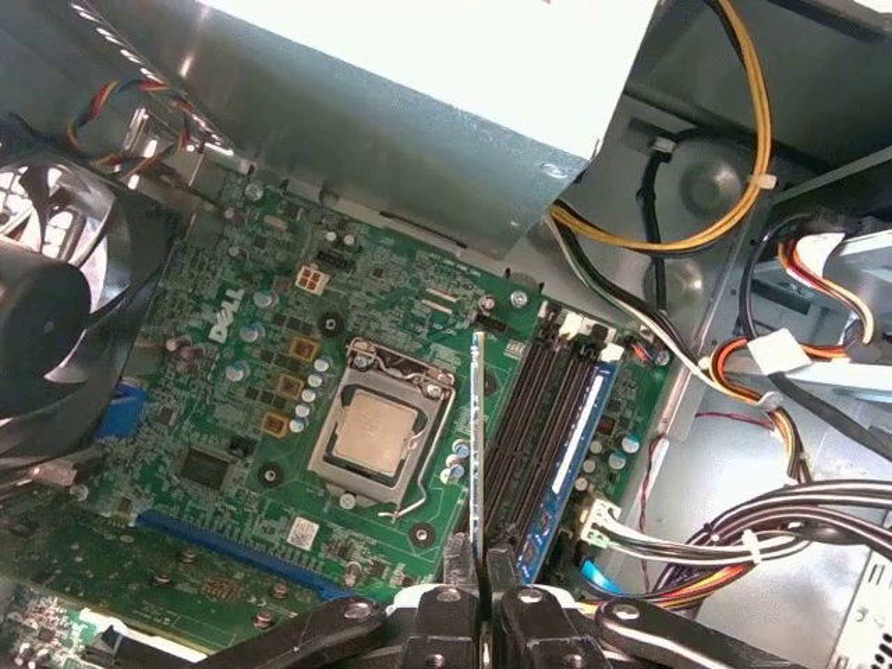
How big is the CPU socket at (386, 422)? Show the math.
True span ≈ 7.1 cm
Edges: (359, 503), (408, 358)
Apparent span = sqrt((408 - 359)^2 + (503 - 358)^2) = 153 px
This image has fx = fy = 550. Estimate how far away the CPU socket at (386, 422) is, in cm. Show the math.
Depth = focal length * true span / apparent span = 550 * 7.1 / 153 = 25.5 cm
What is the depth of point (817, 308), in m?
0.268
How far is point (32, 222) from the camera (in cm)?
15.9
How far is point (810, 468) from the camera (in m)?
0.225
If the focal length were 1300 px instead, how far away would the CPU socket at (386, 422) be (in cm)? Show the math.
Depth = focal length * true span / apparent span = 1300 * 7.1 / 153 = 60.3 cm
